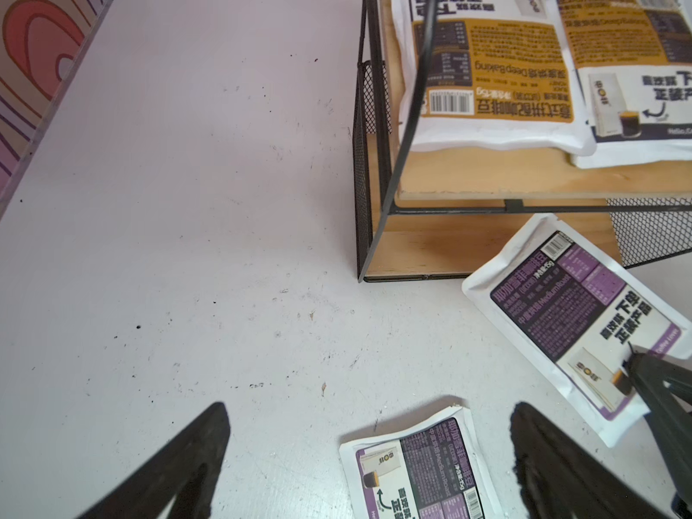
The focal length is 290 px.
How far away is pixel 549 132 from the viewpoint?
0.436ft

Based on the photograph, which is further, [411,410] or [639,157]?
[411,410]

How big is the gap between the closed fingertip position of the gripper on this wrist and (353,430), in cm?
19.2

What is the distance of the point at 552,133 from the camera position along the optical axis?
133 mm

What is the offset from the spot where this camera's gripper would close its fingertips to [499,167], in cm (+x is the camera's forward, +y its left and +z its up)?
(4.5, -7.1, 9.3)

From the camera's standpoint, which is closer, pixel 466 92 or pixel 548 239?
pixel 466 92

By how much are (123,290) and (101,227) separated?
0.065 metres

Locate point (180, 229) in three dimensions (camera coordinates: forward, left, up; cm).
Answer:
(30.4, 16.4, 2.8)

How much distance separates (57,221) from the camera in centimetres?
30.3

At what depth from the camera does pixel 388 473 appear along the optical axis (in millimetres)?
246

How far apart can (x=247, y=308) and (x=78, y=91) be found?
0.297 m

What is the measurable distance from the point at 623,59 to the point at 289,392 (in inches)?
12.53

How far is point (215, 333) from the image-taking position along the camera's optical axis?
28.0 cm

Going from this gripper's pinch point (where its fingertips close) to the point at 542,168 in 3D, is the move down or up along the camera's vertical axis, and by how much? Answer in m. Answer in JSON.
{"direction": "up", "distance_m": 0.093}

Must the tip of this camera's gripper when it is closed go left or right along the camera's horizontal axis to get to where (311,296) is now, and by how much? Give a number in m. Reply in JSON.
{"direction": "left", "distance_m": 0.040}

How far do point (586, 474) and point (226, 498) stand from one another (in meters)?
0.276

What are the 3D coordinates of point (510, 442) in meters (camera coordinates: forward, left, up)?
(0.262, -0.155, -0.160)

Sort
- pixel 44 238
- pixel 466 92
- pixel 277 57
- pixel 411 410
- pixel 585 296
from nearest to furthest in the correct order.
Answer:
pixel 466 92, pixel 585 296, pixel 411 410, pixel 44 238, pixel 277 57

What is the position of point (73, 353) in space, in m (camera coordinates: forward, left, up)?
(0.274, 0.236, -0.077)

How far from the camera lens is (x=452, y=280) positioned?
29.8cm

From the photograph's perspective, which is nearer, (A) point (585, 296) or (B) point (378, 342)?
(A) point (585, 296)

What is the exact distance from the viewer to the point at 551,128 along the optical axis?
0.437 feet

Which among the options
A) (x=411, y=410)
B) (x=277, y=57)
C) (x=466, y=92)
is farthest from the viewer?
(x=277, y=57)

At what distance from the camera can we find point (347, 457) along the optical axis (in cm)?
25.3

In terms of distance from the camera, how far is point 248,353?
0.276m

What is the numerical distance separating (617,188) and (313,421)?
27.0cm

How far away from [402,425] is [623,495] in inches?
8.99
